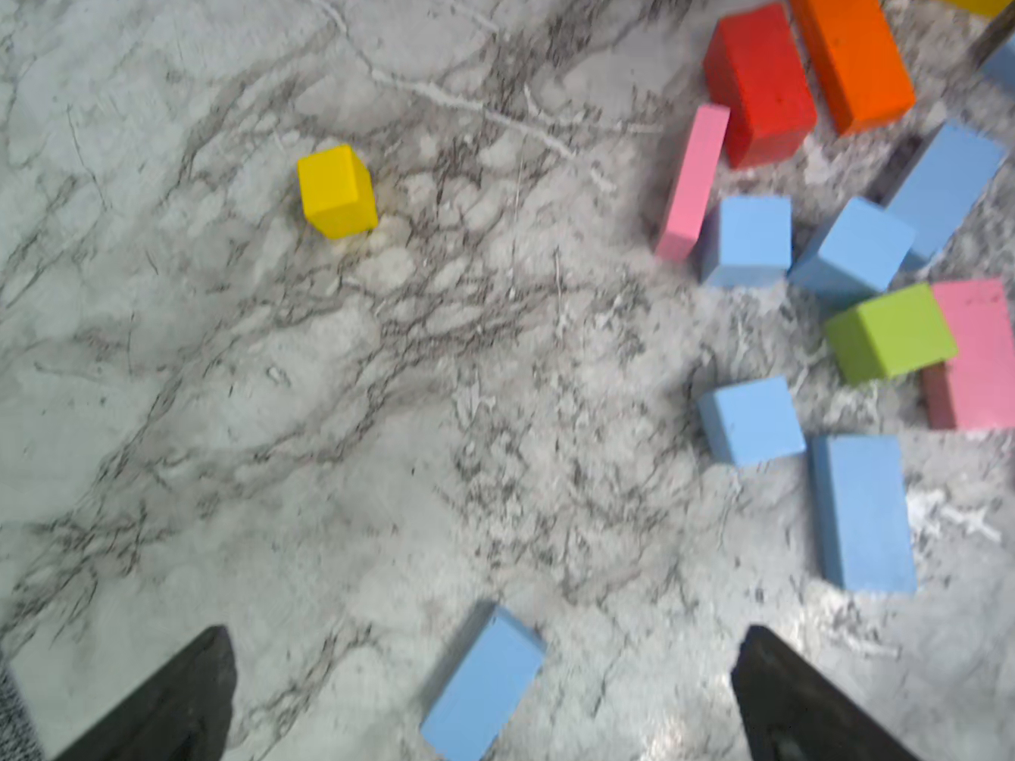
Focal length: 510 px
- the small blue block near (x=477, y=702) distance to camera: 22 centimeters
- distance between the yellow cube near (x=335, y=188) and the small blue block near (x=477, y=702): 23 centimeters
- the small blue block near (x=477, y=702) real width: 3 centimeters
